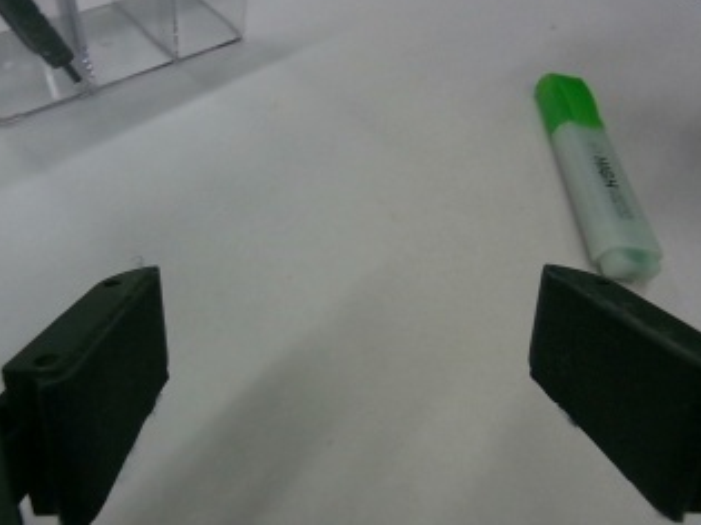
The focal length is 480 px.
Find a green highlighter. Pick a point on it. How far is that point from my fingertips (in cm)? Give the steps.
Where the fingertips would meet: pixel (352, 290), depth ≈ 11.4 cm
Green highlighter: pixel (624, 250), depth ≈ 18.3 cm
Forward = object depth - fingertip depth = 18.3 - 11.4 = 6.9 cm
Right of the fingertips ≈ 11.0 cm
Down from the fingertips ≈ -1.1 cm
Total distance = √(forward² + right² + down²) = √(6.9² + 11.0² + (-1.1)²) = 13.0 cm
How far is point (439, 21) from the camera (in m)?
0.29
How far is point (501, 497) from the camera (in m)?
0.14
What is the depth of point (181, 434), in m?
0.14
